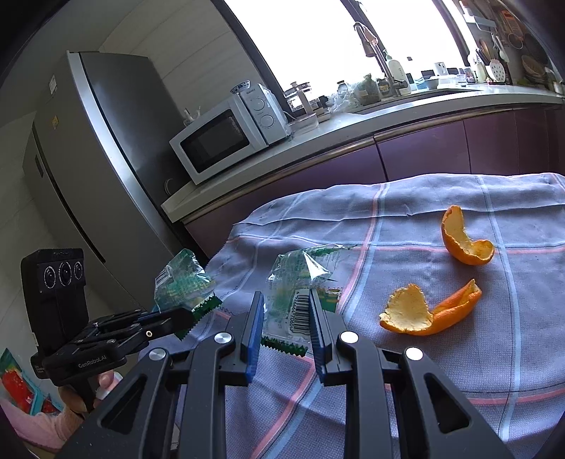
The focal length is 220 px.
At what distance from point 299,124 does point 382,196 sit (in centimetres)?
65.1

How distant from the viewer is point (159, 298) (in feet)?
0.550

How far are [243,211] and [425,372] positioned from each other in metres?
0.705

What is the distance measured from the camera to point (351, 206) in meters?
0.325

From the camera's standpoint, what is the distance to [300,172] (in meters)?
0.619

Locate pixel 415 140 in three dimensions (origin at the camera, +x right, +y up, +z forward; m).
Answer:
(0.395, 0.312, 0.509)

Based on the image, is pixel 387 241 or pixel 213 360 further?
pixel 387 241

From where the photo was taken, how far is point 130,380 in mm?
49

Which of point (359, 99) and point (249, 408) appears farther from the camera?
point (359, 99)

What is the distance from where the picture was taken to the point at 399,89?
77.2cm

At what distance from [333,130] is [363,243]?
421 mm

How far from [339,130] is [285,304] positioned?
0.563 meters

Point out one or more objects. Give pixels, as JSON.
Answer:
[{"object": "clear green wrapper", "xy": [299, 282]}]

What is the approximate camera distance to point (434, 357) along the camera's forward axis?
120 millimetres

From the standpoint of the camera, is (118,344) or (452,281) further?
(452,281)

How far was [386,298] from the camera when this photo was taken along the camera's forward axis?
0.619 ft

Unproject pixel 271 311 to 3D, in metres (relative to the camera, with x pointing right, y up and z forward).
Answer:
(-0.008, -0.042, 0.133)

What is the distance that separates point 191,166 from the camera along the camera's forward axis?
0.844m
